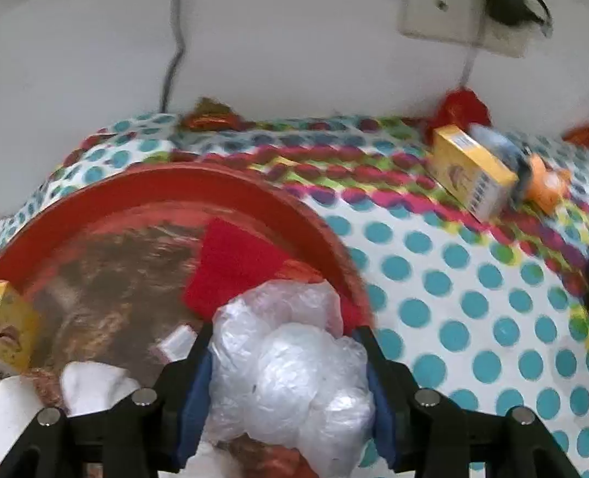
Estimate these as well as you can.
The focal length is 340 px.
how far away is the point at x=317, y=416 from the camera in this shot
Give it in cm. 8.3 cm.
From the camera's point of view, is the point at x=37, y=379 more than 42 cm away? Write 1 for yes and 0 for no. 0
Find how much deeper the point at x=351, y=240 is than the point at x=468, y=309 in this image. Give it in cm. 4.7 cm.
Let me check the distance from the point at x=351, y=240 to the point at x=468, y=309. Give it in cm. 10.8 cm.
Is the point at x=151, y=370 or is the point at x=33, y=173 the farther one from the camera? The point at x=33, y=173.
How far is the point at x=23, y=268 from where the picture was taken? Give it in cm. 23.9 cm.
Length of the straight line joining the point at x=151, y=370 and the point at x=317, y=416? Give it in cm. 15.9 cm.
